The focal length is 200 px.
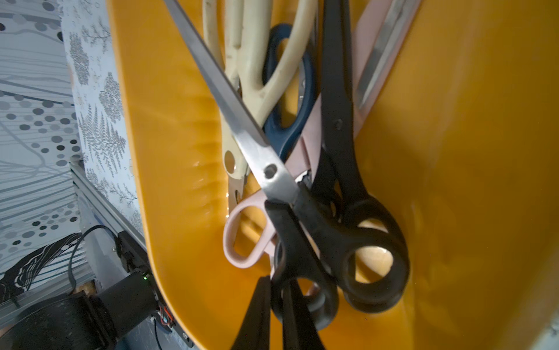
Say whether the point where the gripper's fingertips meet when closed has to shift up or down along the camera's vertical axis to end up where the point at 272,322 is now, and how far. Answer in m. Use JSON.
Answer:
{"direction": "down", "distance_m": 0.025}

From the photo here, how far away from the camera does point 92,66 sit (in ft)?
0.848

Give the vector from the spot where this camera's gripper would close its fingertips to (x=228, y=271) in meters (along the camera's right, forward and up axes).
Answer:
(-0.042, 0.070, -0.026)

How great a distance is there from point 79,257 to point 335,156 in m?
0.714

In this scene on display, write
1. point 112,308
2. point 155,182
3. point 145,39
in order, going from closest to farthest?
point 145,39 < point 155,182 < point 112,308

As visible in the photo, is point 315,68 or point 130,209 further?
point 130,209

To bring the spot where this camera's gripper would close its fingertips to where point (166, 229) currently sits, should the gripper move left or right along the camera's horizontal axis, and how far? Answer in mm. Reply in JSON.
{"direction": "left", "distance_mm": 78}

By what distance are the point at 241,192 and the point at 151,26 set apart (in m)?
0.102

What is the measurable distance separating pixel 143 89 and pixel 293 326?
12.8cm

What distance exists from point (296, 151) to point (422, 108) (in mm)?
61

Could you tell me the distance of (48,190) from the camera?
1.334ft

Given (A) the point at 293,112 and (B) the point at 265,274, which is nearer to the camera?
(A) the point at 293,112

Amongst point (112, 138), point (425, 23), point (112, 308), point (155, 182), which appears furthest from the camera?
point (112, 138)

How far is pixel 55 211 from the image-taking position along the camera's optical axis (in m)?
0.432

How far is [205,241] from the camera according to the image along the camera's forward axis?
164mm

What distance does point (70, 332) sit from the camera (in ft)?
0.670

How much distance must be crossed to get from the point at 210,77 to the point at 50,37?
46.6cm

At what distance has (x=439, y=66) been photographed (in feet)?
0.271

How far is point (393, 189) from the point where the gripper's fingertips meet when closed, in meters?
0.075

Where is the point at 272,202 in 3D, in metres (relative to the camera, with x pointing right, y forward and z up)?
(-0.002, 0.079, -0.010)

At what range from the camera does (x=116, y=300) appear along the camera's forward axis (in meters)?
0.250

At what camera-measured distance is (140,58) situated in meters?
0.104

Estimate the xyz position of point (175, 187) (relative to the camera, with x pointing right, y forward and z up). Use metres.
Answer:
(-0.070, 0.137, -0.008)

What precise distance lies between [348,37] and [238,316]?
0.562ft

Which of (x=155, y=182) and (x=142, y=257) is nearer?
(x=155, y=182)

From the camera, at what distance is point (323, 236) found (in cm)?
8.0

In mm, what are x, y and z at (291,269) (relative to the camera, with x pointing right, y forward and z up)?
(6, 85, -38)
